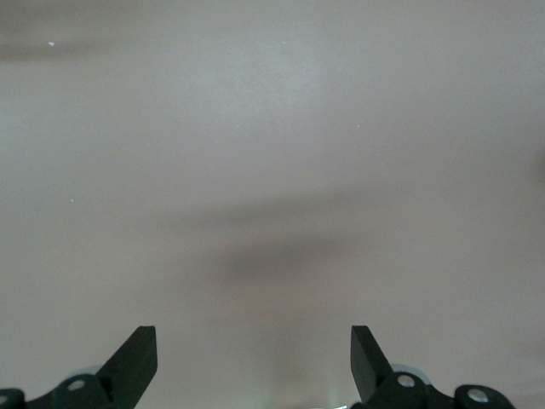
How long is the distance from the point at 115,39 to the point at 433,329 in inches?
29.30

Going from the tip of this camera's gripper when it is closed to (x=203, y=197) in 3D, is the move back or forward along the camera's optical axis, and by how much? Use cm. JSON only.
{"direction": "forward", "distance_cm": 39.8}

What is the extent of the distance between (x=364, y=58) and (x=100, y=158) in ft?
1.506

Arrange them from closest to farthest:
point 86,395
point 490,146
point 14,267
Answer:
point 86,395
point 490,146
point 14,267

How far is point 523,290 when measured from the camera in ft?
1.987

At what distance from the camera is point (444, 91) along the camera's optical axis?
52.7cm

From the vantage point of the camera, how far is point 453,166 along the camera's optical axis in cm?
55.4

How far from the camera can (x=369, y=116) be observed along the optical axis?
1.753 feet

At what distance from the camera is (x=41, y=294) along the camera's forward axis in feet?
1.969

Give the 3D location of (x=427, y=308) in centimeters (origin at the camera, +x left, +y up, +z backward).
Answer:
(-28.5, -18.6, -61.2)

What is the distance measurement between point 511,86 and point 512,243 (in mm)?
269

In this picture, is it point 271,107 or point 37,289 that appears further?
point 37,289

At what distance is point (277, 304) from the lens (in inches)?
23.95

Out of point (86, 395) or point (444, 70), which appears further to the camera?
point (444, 70)

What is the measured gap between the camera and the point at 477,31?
0.507 meters

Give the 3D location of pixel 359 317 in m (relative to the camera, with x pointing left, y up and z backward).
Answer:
(-0.158, -0.204, -0.615)

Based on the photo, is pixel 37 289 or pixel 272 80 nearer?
pixel 272 80

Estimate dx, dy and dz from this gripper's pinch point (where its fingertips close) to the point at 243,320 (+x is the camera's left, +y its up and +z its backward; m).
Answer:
(0.049, -0.148, -0.451)

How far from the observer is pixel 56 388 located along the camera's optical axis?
0.341 feet

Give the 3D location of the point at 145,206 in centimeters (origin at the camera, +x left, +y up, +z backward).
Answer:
(22.3, 0.3, -56.5)

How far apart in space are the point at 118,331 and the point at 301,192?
43.1 centimetres

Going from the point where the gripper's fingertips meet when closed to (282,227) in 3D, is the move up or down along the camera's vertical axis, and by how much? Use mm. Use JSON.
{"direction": "up", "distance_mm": 28}

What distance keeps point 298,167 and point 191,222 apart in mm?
208

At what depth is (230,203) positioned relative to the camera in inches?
22.23

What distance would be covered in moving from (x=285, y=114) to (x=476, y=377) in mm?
627

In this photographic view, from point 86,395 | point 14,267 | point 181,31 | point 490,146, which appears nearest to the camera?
point 86,395

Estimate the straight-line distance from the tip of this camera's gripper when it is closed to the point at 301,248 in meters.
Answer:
0.424
